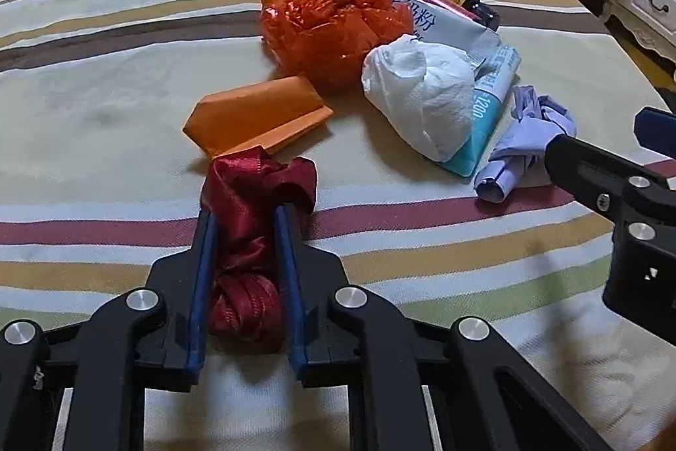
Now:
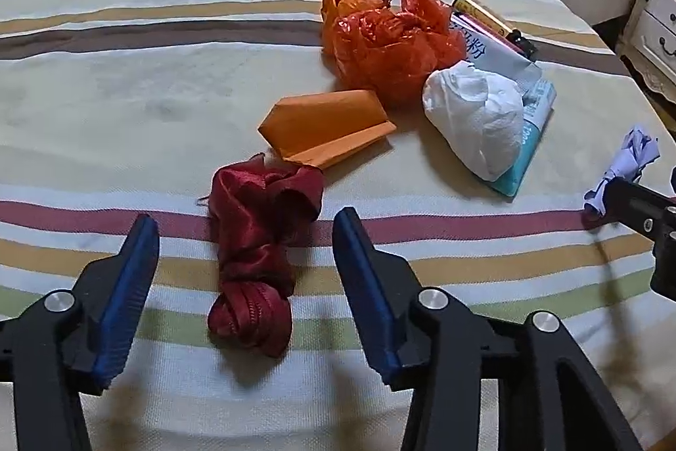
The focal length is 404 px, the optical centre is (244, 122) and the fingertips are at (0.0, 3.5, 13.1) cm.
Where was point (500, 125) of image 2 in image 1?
[443, 101]
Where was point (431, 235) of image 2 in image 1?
[371, 226]
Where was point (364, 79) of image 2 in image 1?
[296, 65]
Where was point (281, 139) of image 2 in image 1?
[207, 137]
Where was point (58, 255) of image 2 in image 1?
[7, 267]
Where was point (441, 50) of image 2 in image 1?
[380, 26]
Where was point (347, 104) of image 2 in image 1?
[276, 93]
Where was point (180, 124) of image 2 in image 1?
[117, 130]
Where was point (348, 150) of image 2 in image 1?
[281, 141]
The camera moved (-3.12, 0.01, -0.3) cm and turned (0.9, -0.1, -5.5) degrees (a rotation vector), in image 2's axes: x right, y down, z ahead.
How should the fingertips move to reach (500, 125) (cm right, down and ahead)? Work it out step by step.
In image 1: (443, 101)
Lens distortion: too large to triangulate
Estimated depth ~ 15.0 cm
Right of the camera ~ 11.1 cm
Down from the camera ~ 0.2 cm
Offset = (right, down, depth) - fingertips = (11.1, 0.2, 15.0) - (0.0, 3.5, 13.1) = (11.1, -3.3, 1.9) cm
Is that point where the fingertips would close? no
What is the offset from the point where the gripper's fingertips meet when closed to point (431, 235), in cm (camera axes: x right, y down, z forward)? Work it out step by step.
In image 1: (371, 226)
Lens distortion: too large to triangulate
Estimated depth ~ 14.7 cm
Right of the camera ~ 7.6 cm
Down from the camera ~ 4.6 cm
Offset = (right, down, depth) - fingertips = (7.6, 4.6, 14.7) - (0.0, 3.5, 13.1) = (7.6, 1.1, 1.6) cm
Is that point where the fingertips would close? no
